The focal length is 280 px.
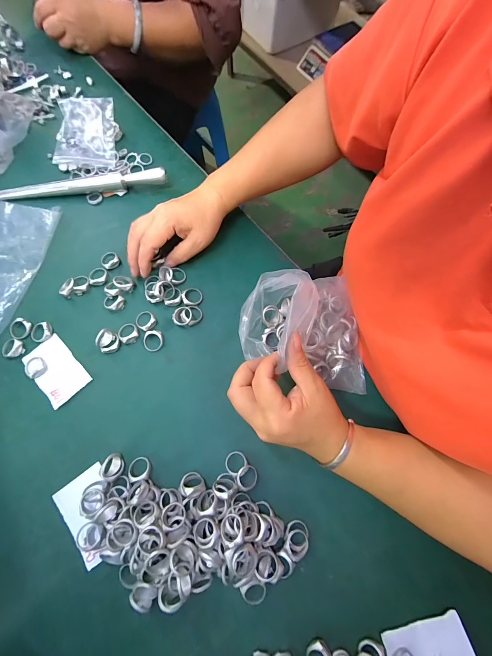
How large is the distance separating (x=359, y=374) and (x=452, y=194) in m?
0.202

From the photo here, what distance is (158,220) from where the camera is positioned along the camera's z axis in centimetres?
32.1

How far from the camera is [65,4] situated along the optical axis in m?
0.440

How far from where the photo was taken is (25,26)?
1.666ft

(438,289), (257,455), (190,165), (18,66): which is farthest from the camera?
(18,66)

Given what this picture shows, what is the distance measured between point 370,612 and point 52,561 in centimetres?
30.3

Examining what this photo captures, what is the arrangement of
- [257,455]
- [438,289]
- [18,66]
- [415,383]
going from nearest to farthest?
[438,289] → [415,383] → [257,455] → [18,66]

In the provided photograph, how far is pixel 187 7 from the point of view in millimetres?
481

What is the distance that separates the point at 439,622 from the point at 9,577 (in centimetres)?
40.2

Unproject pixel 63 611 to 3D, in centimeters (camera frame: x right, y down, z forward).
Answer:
(-16.5, 25.6, 25.4)

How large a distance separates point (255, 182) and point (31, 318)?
1.051 ft

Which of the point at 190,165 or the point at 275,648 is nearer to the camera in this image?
the point at 275,648

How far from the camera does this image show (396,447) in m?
0.256

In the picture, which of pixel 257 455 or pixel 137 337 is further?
pixel 137 337

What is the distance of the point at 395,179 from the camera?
0.203 meters

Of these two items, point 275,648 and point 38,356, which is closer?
point 275,648

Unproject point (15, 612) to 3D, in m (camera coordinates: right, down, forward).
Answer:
(-0.209, 0.258, 0.255)

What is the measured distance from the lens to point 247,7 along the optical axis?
1.104 meters

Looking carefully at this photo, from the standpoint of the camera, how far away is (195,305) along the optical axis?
0.350 m

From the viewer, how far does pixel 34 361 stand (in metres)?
0.330

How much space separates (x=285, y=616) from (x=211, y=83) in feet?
3.305

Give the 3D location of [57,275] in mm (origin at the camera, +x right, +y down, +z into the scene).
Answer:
(-243, -68, 364)

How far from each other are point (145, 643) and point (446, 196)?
1.406 feet
